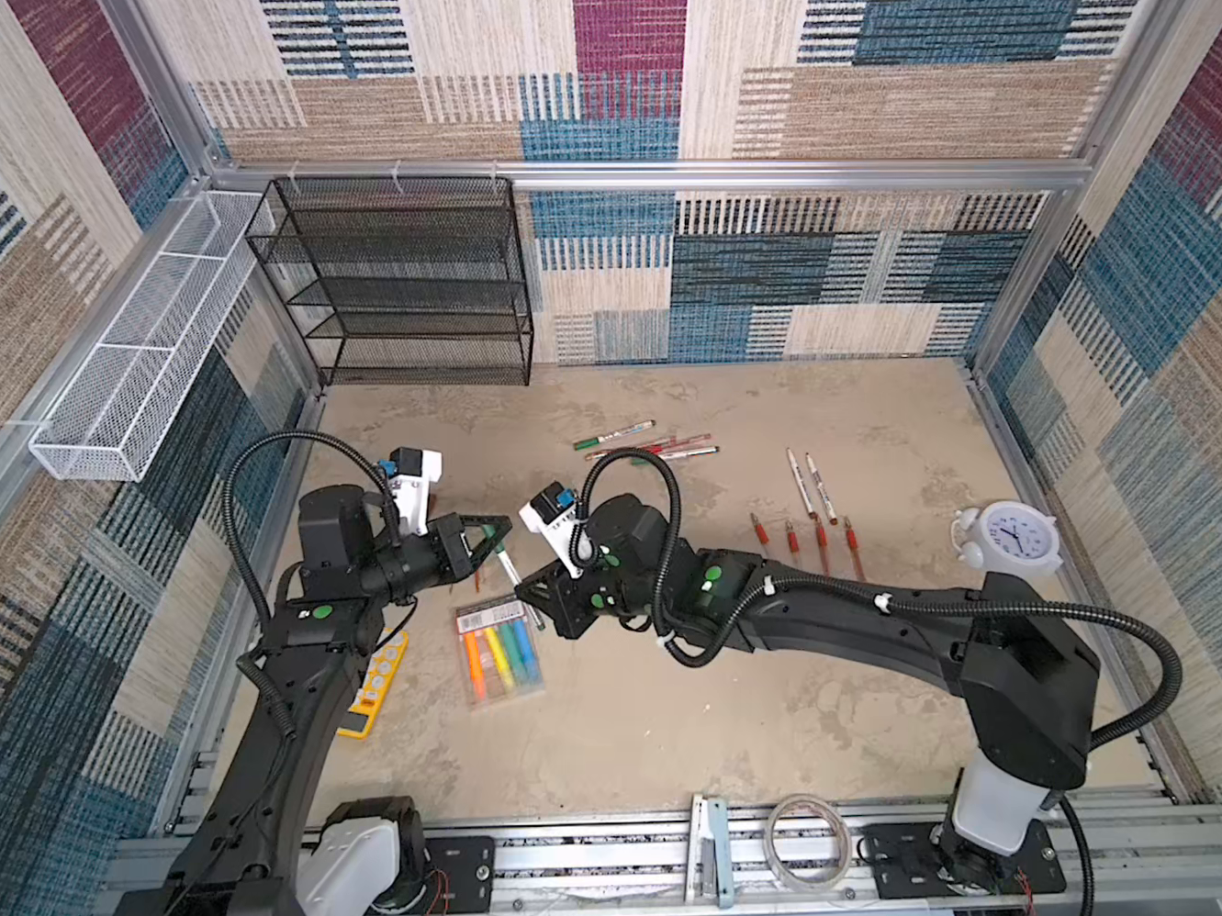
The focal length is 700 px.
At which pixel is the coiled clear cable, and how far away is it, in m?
(815, 799), 0.779 m
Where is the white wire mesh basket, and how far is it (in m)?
(114, 413), 0.719 m
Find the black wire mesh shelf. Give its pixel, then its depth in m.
(386, 281), 1.113 m
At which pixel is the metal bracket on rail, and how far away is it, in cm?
(708, 868), 73.3 cm
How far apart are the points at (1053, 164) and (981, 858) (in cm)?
87.0
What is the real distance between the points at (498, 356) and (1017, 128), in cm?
85.5
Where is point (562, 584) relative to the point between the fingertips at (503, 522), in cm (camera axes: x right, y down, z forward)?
7.5, 4.8, -10.0
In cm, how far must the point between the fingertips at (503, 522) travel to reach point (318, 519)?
22.7
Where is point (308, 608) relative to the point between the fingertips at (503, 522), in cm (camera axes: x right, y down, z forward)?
-13.2, 4.8, -19.5
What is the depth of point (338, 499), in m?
0.63
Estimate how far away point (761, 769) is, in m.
0.81
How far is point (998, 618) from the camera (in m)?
0.52
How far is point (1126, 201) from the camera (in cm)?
89.8
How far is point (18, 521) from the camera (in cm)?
65.9
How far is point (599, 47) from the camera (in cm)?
84.0
